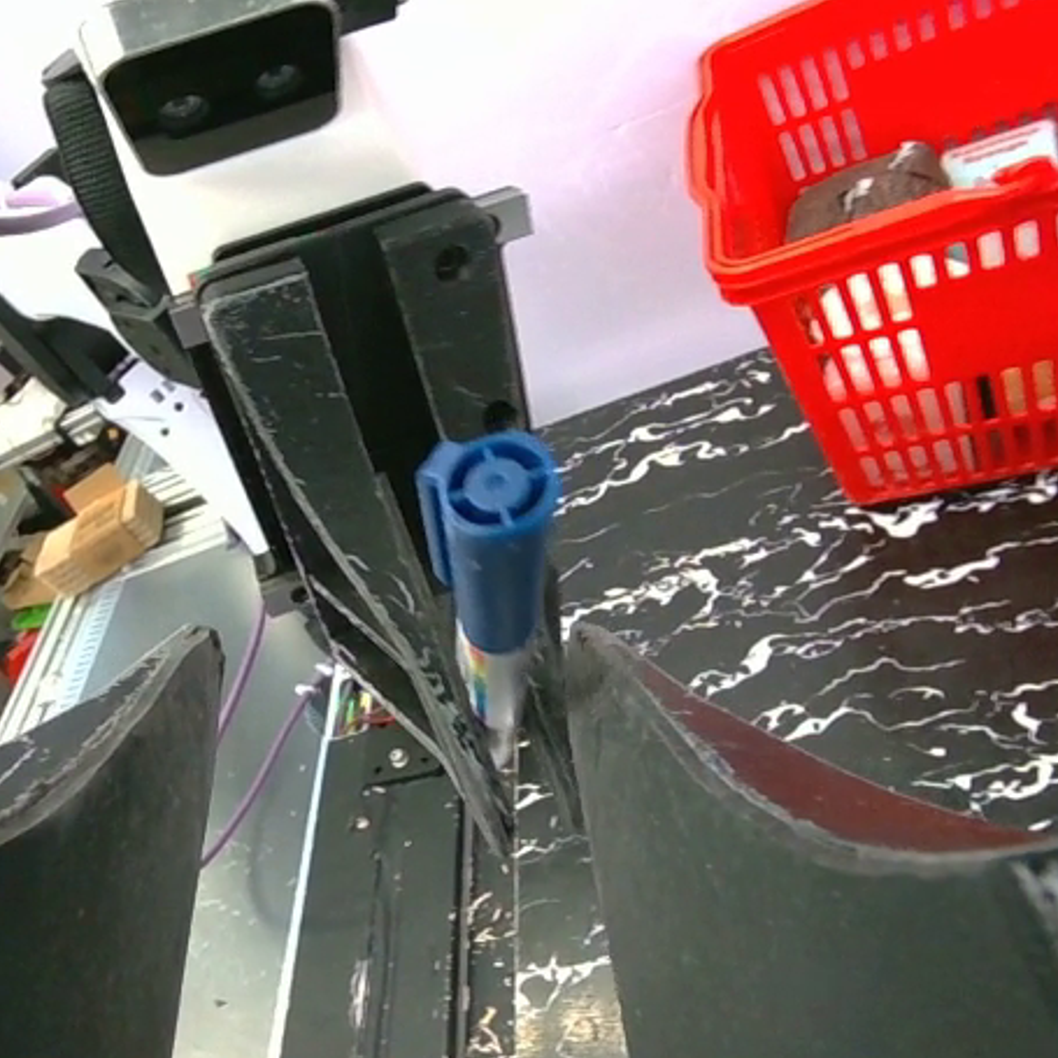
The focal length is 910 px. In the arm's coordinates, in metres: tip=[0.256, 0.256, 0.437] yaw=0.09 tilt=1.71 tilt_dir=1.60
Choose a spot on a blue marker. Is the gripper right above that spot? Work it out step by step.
Blue marker: pixel (491, 491)
Spot straight below the gripper: (499, 777)
Gap right in the image: about 0.032 m
Gap up in the image: about -0.019 m, ignoring height (the point only appears above the landing spot because of the viewpoint)
Image right, in the arm's axes = (cos(yaw), sin(yaw)) = (cos(0.09), sin(0.09)) = (0.996, 0.090)
Image up, in the arm's axes = (-sin(yaw), cos(yaw)) = (-0.090, 0.996)
Move = gap right * image right + gap up * image up = 0.032 * (0.996, 0.090) + (-0.019) * (-0.090, 0.996) = (0.034, -0.016) m
Target = tip + move = (0.256, 0.256) + (0.034, -0.016) = (0.290, 0.240) m
Length of the move = sqrt(0.034^2 + (-0.016)^2) = 0.038 m
Lined up (within 0.02 m)? 0.038 >= 0.02, so no
